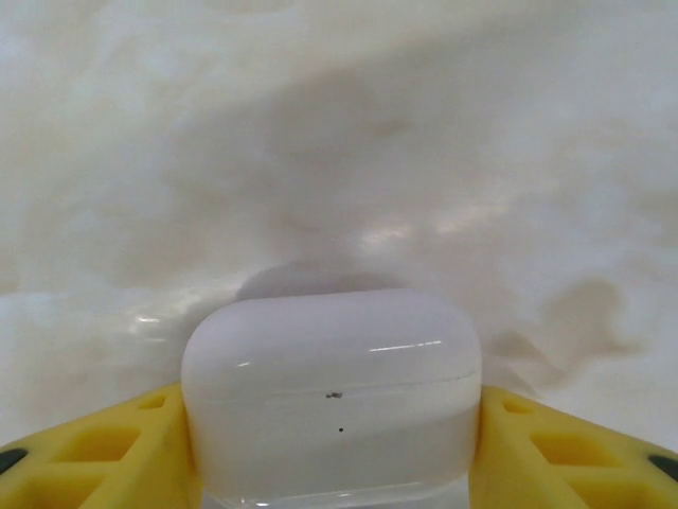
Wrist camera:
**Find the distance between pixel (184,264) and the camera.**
roughly 11.0 cm

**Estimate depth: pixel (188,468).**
roughly 7.8 cm

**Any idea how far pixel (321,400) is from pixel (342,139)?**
roughly 6.7 cm

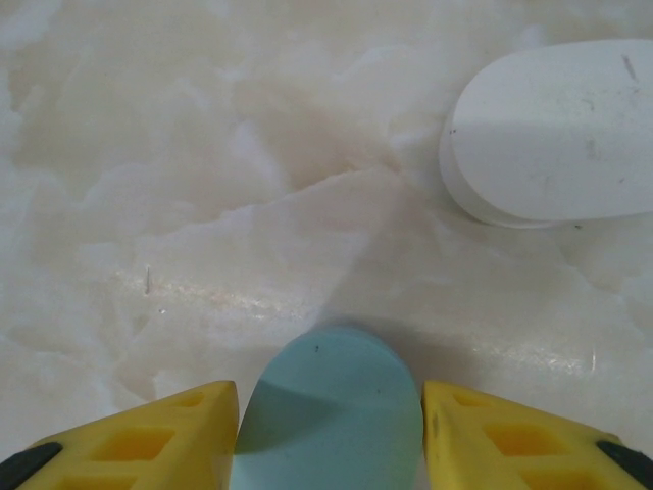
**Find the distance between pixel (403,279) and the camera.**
roughly 11.3 cm

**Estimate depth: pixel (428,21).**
roughly 11.7 cm

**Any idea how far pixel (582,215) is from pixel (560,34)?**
roughly 6.2 cm

